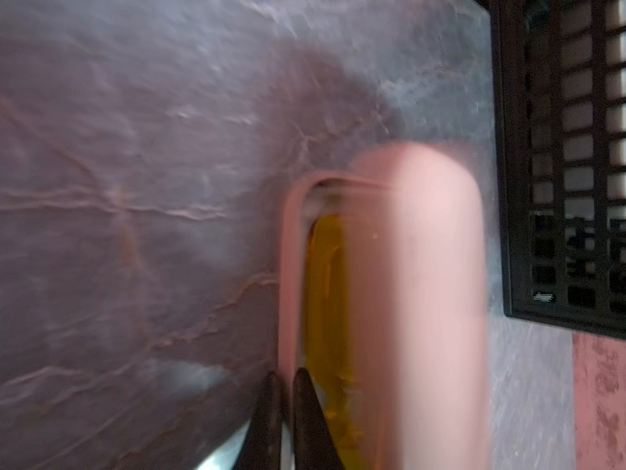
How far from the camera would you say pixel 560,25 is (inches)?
About 8.2 inches.

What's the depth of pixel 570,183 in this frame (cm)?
21.8 centimetres, roughly.

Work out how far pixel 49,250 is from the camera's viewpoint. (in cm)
Somewhere near 5.8 centimetres.

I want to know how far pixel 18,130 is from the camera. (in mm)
About 54 millimetres.

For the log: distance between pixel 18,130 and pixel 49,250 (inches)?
Around 1.1 inches.

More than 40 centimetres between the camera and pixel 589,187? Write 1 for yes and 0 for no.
0

